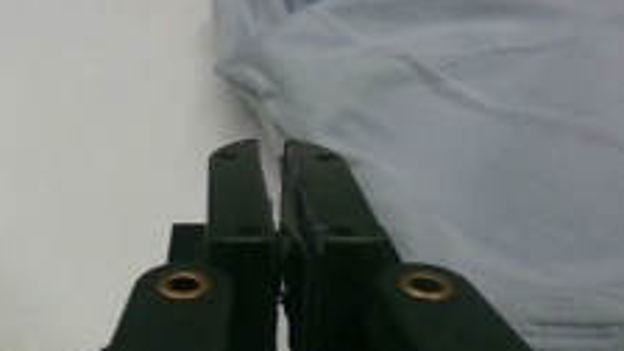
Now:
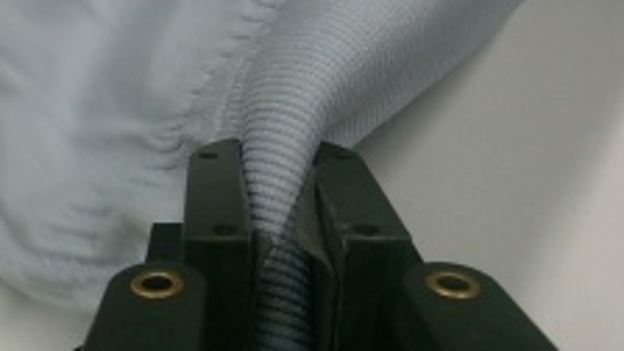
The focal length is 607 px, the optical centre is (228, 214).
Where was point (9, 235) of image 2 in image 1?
hidden
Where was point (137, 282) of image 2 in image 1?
on the gripper
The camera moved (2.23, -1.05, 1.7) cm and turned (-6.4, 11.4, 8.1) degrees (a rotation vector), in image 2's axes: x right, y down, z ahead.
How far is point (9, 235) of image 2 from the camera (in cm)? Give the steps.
Same point in image 1: hidden, so can't triangulate
Estimated depth ~ 17.6 cm
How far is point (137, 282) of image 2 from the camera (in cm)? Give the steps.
Same point in image 1: it moves with the camera, so can't triangulate
Estimated depth ~ 7.6 cm
